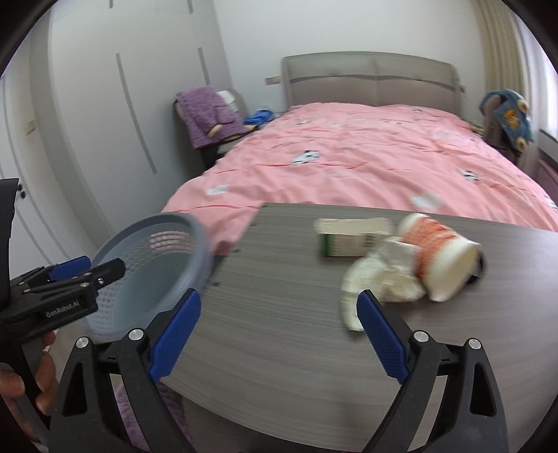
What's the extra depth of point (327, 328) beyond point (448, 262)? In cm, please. 4.1cm
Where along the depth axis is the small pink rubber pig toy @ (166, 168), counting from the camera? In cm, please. I can't answer that: there isn't a small pink rubber pig toy in the photo.
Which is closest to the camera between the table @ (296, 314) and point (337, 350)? Point (337, 350)
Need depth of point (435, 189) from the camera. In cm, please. 41.4cm
